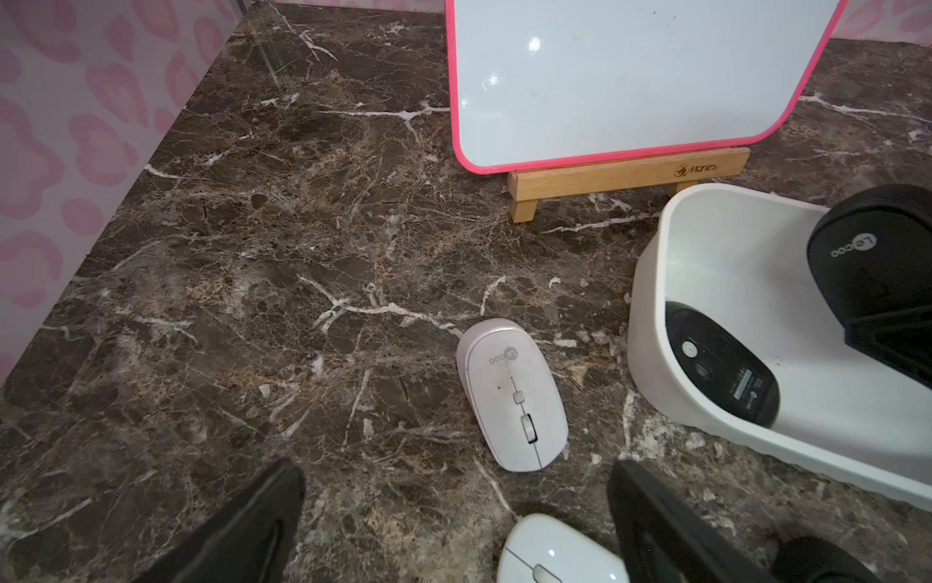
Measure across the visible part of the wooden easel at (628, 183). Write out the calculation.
Actual size ~ 19.0 cm
Opposite edges: (512, 197), (741, 171)
Size in the image = sqrt((741 - 512)**2 + (197 - 171)**2) = 230 px
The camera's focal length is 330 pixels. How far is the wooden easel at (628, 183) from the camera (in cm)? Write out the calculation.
Depth = focal length * actual size / size in the image = 330 * 19.0 / 230 = 27.3 cm
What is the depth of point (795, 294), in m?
0.266
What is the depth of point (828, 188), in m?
0.317
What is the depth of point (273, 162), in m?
0.332
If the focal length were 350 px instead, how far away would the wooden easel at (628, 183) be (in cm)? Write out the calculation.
Depth = focal length * actual size / size in the image = 350 * 19.0 / 230 = 28.9 cm
